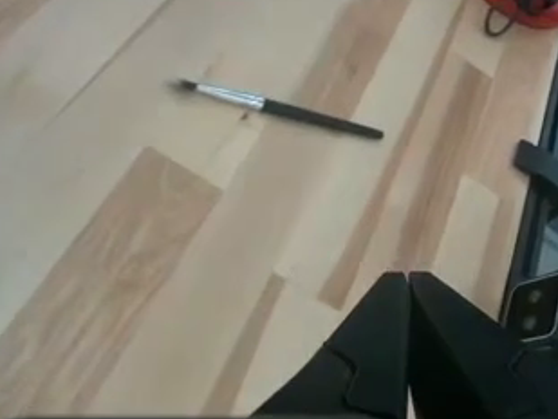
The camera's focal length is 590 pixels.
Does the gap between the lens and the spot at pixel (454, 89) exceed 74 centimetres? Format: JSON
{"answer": false}
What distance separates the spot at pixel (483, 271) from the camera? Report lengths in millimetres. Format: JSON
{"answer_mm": 364}
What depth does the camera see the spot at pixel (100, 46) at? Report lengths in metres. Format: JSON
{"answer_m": 0.332}
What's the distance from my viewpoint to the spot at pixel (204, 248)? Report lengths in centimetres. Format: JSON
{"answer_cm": 30.7}
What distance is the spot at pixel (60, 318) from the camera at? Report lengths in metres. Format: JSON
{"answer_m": 0.273}
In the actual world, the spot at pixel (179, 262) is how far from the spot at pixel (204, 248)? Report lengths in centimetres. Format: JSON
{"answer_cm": 1.5}
